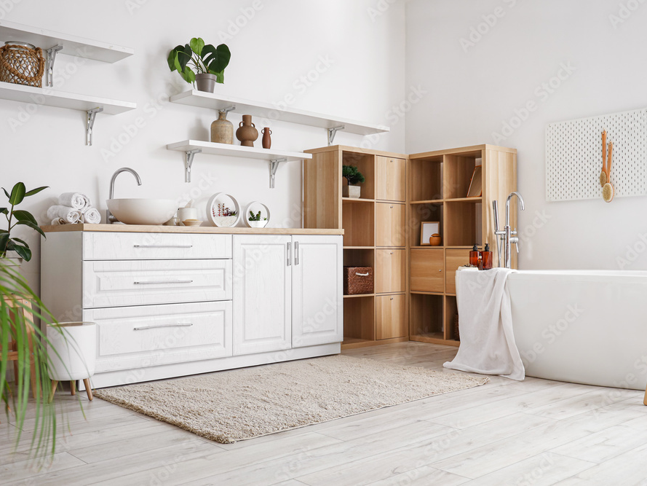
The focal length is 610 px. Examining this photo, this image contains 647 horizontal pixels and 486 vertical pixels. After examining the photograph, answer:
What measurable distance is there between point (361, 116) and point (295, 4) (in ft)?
3.46

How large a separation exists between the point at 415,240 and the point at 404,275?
309 millimetres

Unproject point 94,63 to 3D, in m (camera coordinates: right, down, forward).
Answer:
(-1.37, -1.08, 3.71)

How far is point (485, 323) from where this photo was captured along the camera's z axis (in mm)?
3597

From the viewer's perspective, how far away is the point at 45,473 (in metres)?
1.94

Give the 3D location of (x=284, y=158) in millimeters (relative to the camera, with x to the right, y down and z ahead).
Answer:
(-288, -621, 4510)

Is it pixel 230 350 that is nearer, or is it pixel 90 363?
pixel 90 363

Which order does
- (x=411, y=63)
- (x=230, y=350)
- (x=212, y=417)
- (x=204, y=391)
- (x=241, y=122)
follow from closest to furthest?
(x=212, y=417) < (x=204, y=391) < (x=230, y=350) < (x=241, y=122) < (x=411, y=63)

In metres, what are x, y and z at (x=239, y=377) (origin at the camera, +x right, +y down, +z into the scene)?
(-0.47, 0.75, 3.41)

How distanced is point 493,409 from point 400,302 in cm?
220

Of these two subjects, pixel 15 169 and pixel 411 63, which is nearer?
pixel 15 169

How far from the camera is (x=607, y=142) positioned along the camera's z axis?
4259 mm

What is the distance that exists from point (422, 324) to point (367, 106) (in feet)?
6.34

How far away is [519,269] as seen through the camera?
15.7ft

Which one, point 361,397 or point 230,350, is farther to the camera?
point 230,350

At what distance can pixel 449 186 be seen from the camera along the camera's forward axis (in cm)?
472

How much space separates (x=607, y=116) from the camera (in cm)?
426

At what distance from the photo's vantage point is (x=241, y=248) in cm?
371

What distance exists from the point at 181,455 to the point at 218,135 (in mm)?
2472

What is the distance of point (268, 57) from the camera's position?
15.1 ft

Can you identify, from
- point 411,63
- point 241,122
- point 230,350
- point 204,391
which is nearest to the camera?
point 204,391

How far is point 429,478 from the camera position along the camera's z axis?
6.17 ft

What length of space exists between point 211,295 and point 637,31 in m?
3.33
